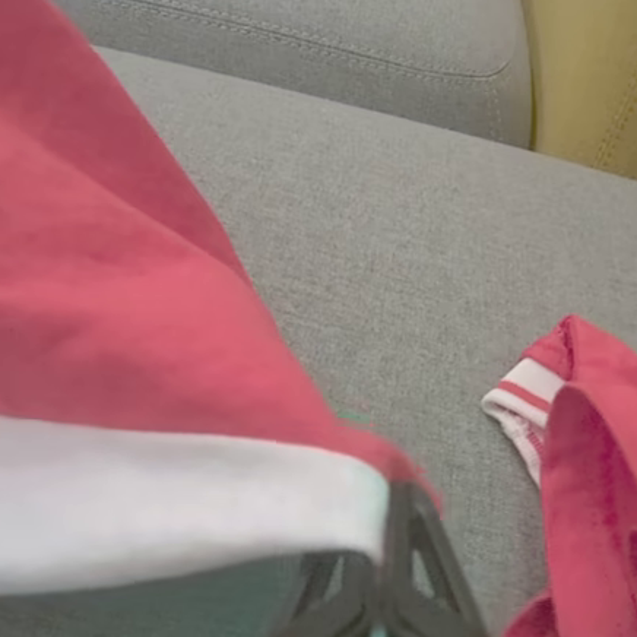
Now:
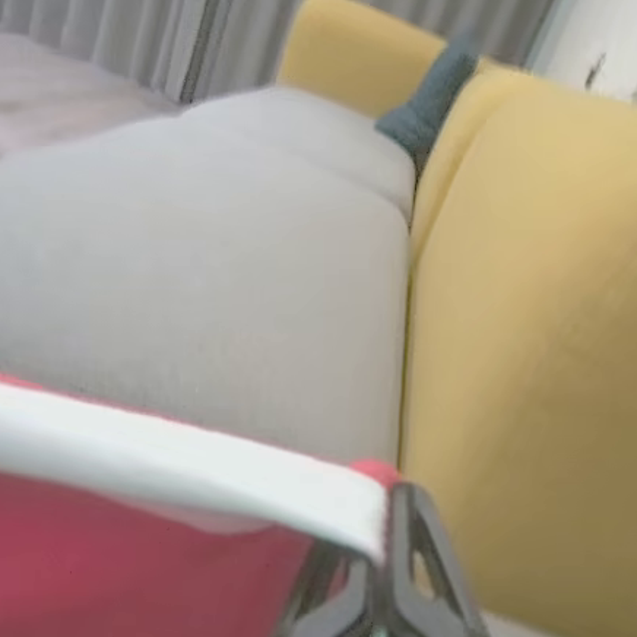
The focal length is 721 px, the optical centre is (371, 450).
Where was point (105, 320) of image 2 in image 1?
out of view
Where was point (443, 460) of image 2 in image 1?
[602, 26]
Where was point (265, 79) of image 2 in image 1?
out of view
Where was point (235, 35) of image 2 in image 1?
out of view
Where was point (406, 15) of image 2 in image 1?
out of view
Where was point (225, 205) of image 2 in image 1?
out of view
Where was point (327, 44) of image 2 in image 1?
out of view
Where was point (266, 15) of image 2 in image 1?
out of view
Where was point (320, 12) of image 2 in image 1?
out of view
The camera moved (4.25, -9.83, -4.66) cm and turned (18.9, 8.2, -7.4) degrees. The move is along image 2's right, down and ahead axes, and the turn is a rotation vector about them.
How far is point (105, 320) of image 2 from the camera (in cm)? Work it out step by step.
Same point in image 1: out of view, so can't triangulate
Depth ~ 60.6 cm
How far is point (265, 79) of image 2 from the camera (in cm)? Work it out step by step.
Same point in image 1: out of view, so can't triangulate
Depth ~ 337.2 cm
